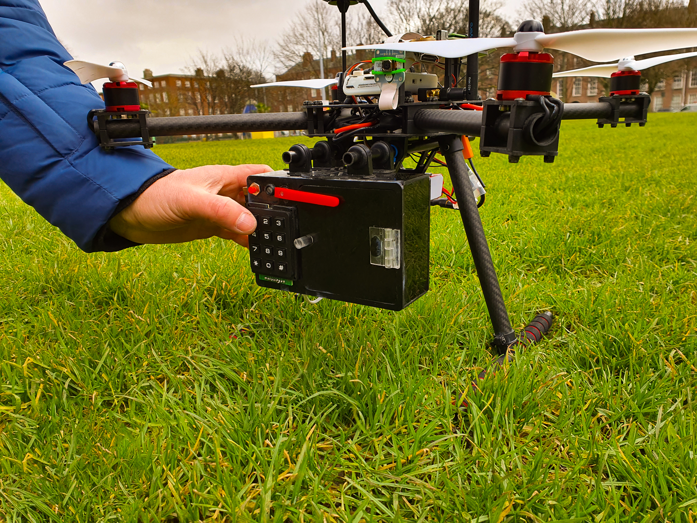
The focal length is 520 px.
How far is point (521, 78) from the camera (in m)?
0.262
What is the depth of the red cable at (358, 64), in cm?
47.5
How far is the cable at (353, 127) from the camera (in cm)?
47.0
